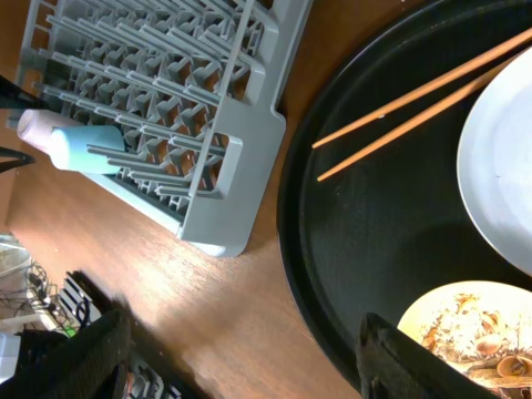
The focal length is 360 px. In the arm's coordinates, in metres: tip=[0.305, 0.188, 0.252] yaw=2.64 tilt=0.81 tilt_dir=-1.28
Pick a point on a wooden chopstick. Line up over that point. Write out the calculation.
Wooden chopstick: at (457, 75)
Spot straight below the gripper: (426, 266)
Gap right in the picture ≈ 0.032 m
Gap up in the picture ≈ 0.156 m
Picture right, in the arm's axes = (cos(yaw), sin(yaw)) = (cos(2.64), sin(2.64)) = (-0.877, 0.481)
Picture up, in the arm's axes = (-sin(yaw), cos(yaw)) = (-0.481, -0.877)
Move = gap right · picture right + gap up · picture up = 0.032 · (-0.877, 0.481) + 0.156 · (-0.481, -0.877) = (-0.103, -0.121) m
Goal = tip + move = (0.305, 0.188) + (-0.103, -0.121) = (0.202, 0.067) m
Distance to move = √((-0.103)² + (-0.121)²) = 0.159 m
Lined up to begin with (within 0.02 m)? 0.159 ≥ 0.02, so no
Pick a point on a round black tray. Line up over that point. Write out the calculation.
Round black tray: at (382, 242)
Spot straight below the gripper: (426, 266)
Gap right in the picture ≈ -0.035 m
Gap up in the picture ≈ 0.020 m
Picture right, in the arm's axes = (cos(yaw), sin(yaw)) = (cos(2.64), sin(2.64)) = (-0.877, 0.481)
Picture up, in the arm's axes = (-sin(yaw), cos(yaw)) = (-0.481, -0.877)
Move = gap right · picture right + gap up · picture up = -0.035 · (-0.877, 0.481) + 0.020 · (-0.481, -0.877) = (0.021, -0.034) m
Goal = tip + move = (0.305, 0.188) + (0.021, -0.034) = (0.326, 0.154) m
Distance to move = √(0.021² + (-0.034)²) = 0.040 m
Lined up to begin with (within 0.02 m)? 0.040 ≥ 0.02, so no
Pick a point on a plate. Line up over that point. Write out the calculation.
Plate: at (528, 150)
Spot straight below the gripper: (426, 266)
Gap right in the picture ≈ 0.074 m
Gap up in the picture ≈ 0.088 m
Picture right, in the arm's axes = (cos(yaw), sin(yaw)) = (cos(2.64), sin(2.64)) = (-0.877, 0.481)
Picture up, in the arm's axes = (-sin(yaw), cos(yaw)) = (-0.481, -0.877)
Move = gap right · picture right + gap up · picture up = 0.074 · (-0.877, 0.481) + 0.088 · (-0.481, -0.877) = (-0.107, -0.042) m
Goal = tip + move = (0.305, 0.188) + (-0.107, -0.042) = (0.198, 0.146) m
Distance to move = √((-0.107)² + (-0.042)²) = 0.115 m
Lined up to begin with (within 0.02 m)? 0.115 ≥ 0.02, so no
